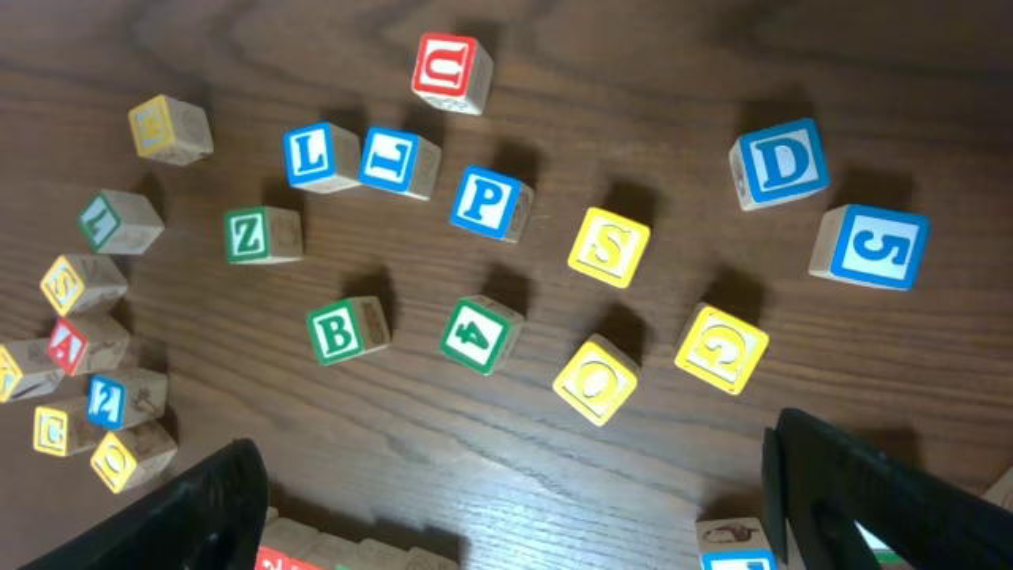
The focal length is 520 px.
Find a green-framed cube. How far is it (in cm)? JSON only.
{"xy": [486, 323], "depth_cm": 25.1}
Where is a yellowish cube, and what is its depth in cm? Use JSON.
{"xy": [595, 380], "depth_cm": 23.7}
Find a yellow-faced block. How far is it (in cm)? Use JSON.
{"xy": [722, 347], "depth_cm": 22.1}
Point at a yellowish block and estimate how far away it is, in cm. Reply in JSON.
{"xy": [135, 452], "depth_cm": 32.1}
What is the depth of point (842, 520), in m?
0.080
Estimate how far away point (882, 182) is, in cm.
22.9
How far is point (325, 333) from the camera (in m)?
0.277
